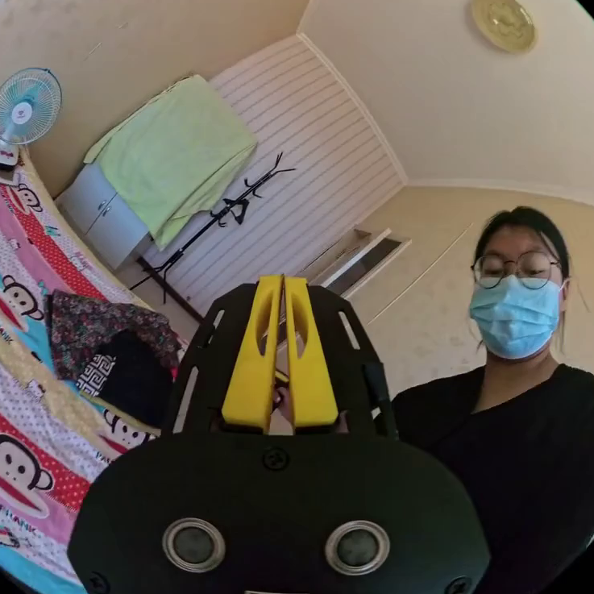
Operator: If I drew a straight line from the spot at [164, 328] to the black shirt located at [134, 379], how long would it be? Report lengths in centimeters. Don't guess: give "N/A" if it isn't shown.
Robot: 26.3 cm.
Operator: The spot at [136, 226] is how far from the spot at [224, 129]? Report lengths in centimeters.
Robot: 91.6 cm.
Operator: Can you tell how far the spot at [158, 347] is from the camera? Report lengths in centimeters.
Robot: 66.8 cm.
